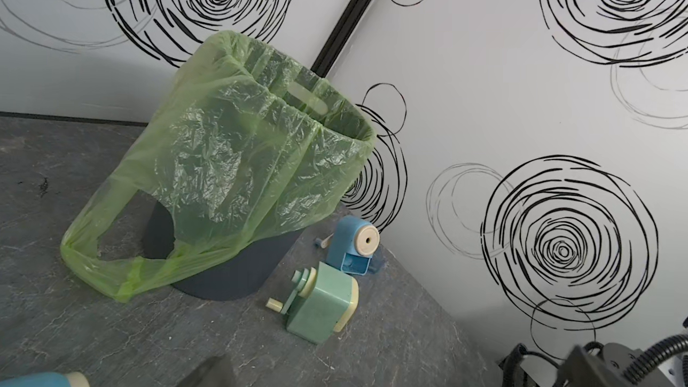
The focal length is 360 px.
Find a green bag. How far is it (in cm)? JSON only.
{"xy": [249, 153], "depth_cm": 31.5}
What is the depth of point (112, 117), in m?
0.582
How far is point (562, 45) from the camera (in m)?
0.698
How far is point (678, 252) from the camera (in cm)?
63.7
